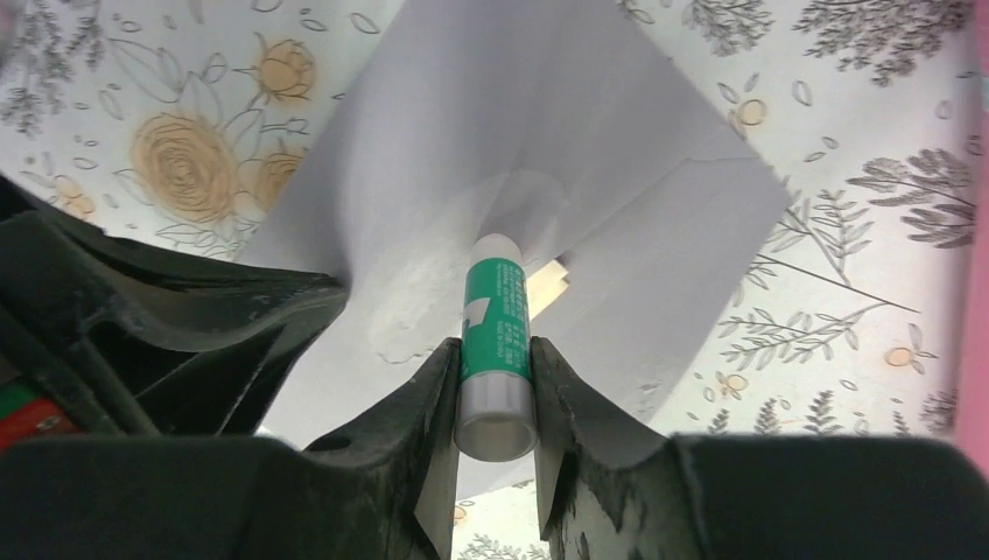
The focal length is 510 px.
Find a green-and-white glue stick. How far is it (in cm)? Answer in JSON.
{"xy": [497, 327], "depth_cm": 13.4}
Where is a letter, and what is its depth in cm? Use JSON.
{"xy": [549, 277], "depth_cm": 18.2}
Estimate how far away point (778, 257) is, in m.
0.169
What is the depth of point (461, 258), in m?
0.183
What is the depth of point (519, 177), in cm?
16.7
